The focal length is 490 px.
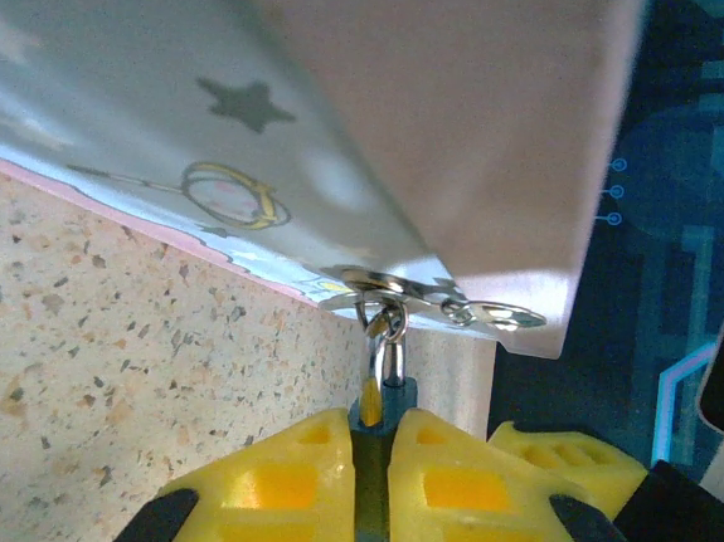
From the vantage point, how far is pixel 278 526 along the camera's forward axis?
58mm

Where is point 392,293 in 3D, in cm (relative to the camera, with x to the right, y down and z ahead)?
(0.7, 0.5, 10.7)

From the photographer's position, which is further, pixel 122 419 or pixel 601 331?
pixel 601 331

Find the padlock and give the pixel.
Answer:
[392,365]

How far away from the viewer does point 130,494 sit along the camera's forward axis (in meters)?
0.095

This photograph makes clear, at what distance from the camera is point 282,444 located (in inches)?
3.01

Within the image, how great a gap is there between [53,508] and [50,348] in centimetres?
2.7

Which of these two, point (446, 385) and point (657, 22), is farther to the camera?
point (657, 22)

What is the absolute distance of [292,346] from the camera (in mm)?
148

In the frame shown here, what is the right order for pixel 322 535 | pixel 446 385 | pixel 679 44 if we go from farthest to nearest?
pixel 679 44 > pixel 446 385 > pixel 322 535

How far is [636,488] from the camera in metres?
0.149

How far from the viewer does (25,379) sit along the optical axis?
0.243 feet

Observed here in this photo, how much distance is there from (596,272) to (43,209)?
0.685m

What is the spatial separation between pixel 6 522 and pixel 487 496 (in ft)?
0.235

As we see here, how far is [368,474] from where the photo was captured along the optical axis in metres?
0.084

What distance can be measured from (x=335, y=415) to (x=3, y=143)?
6.3cm

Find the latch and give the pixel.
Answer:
(397, 288)

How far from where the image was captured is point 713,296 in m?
0.601

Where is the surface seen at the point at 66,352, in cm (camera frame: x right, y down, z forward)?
(-4.8, 1.3, 8.0)
